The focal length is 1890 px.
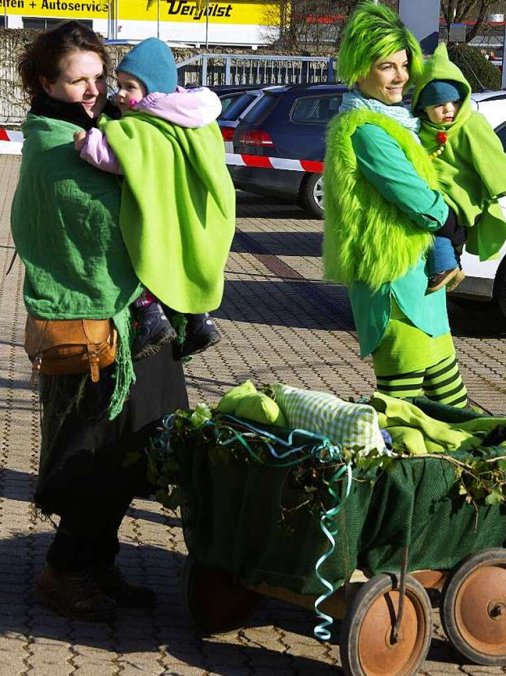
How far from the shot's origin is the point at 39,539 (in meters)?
7.87

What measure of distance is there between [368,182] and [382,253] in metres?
0.29

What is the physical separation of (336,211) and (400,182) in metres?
0.43

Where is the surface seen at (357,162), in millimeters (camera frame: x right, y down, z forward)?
(403, -680, 7304)

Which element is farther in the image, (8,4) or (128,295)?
(8,4)

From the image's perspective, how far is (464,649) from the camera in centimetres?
606

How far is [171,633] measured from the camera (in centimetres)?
654

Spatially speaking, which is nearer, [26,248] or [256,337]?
[26,248]

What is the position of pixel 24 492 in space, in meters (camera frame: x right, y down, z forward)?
(-1.06, 0.72, 8.78)

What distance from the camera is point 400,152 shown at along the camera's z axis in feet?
23.8

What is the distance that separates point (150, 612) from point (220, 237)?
1.52 meters

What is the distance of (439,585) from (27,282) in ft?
5.44

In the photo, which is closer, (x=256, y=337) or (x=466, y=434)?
(x=466, y=434)

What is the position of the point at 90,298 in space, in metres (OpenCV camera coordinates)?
(-0.51, -0.13, 5.98)

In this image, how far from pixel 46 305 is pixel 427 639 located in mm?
1594

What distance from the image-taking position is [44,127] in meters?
6.01

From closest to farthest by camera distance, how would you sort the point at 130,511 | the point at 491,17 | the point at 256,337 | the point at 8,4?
the point at 130,511 < the point at 256,337 < the point at 491,17 < the point at 8,4

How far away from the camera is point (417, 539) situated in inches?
231

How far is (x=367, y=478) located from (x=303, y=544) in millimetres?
276

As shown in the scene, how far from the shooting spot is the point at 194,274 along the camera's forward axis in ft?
20.1

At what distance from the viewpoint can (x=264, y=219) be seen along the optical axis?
88.9 feet

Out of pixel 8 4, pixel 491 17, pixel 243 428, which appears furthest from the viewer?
pixel 8 4

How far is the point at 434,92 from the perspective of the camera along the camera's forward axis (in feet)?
25.1
